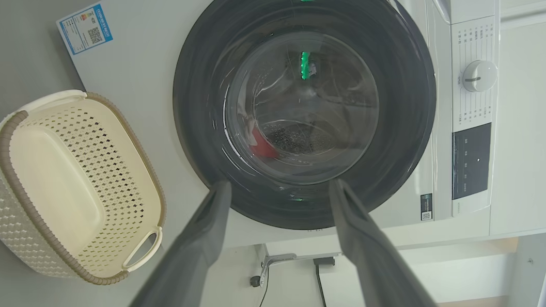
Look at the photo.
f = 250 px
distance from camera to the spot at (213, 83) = 422 mm.
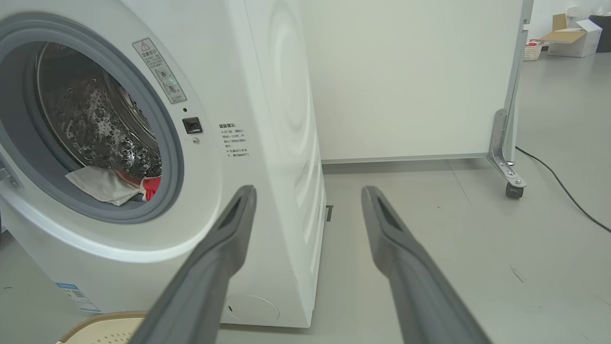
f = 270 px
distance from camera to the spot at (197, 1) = 261 mm.
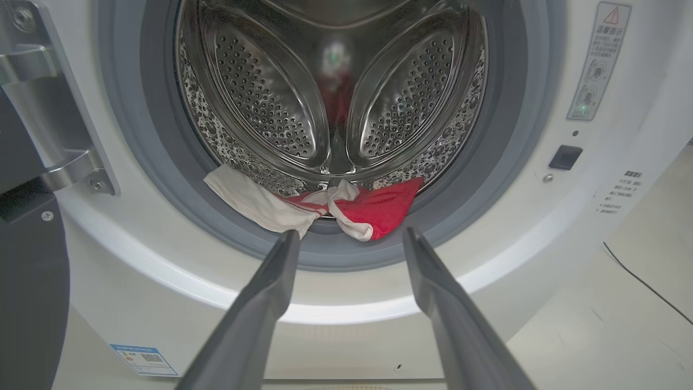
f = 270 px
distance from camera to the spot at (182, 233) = 235 mm.
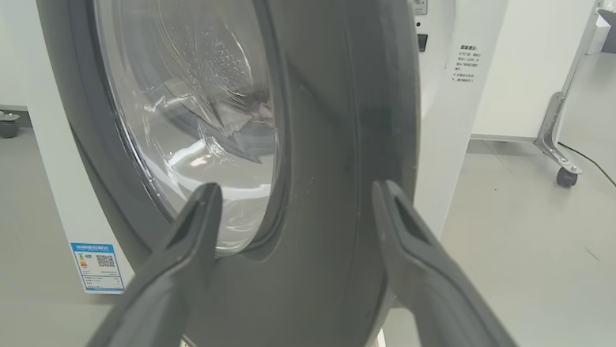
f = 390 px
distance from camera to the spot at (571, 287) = 747 mm.
